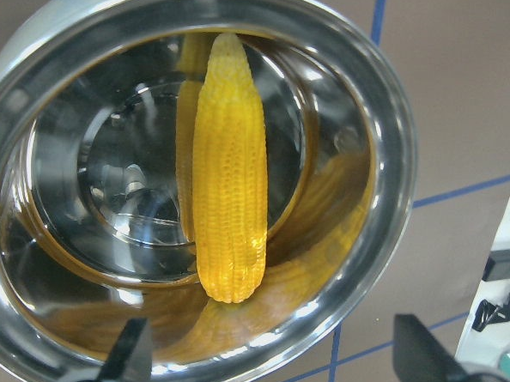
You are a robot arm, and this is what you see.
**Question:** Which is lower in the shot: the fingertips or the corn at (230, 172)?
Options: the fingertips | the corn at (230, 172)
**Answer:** the fingertips

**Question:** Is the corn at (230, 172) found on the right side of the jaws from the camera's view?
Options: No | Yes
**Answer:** No

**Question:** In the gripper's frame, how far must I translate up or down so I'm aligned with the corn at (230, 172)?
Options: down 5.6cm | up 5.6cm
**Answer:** up 5.6cm

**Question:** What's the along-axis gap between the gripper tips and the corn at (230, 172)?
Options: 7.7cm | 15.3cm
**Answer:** 7.7cm

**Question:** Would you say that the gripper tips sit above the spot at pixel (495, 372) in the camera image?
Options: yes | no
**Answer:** yes

